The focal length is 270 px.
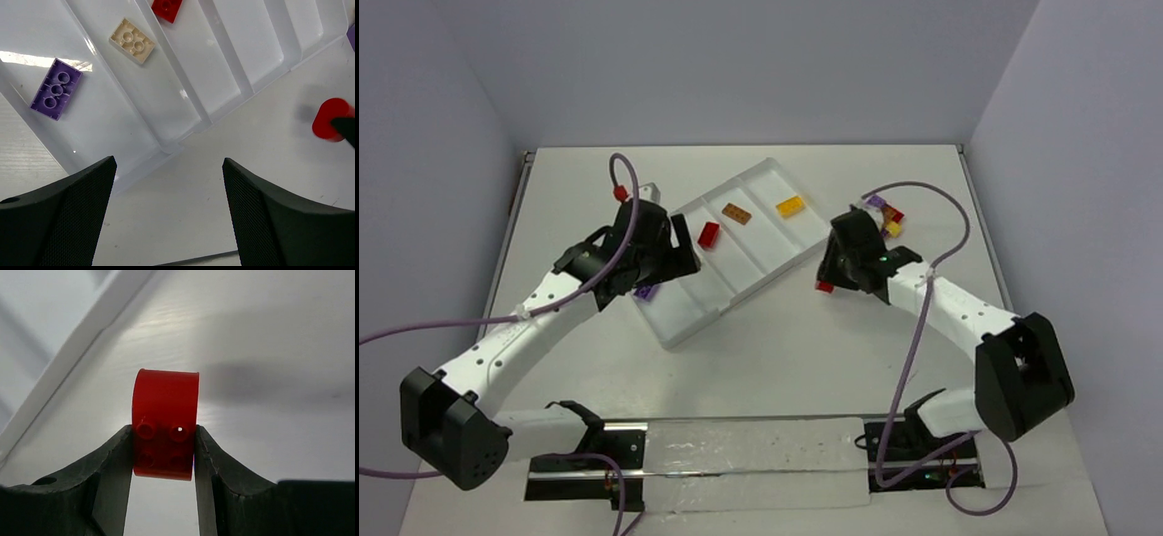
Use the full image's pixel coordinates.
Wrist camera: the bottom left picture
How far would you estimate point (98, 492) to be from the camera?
0.079 m

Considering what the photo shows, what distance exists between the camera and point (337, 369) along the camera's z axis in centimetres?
18.9

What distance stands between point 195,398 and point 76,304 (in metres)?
0.153

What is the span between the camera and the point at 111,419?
249mm

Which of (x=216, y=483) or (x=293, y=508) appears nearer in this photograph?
(x=293, y=508)

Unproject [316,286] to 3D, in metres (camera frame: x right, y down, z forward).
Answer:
(0.093, -0.078, 0.180)

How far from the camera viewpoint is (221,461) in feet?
0.308

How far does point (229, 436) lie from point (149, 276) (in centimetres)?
14.1

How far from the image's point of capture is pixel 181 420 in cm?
13.5

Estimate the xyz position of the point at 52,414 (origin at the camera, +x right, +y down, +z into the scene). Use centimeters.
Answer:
(-12.4, 1.1, 26.7)

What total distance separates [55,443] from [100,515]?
8.65 inches

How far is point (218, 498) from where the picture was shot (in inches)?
2.48

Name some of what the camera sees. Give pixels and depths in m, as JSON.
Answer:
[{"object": "red lego", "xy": [164, 430], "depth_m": 0.137}]

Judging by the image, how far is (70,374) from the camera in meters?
0.248

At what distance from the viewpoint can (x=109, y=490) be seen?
0.091 meters

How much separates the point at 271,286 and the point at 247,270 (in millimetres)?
21

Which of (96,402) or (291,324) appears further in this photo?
(96,402)

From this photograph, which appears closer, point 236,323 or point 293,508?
point 293,508
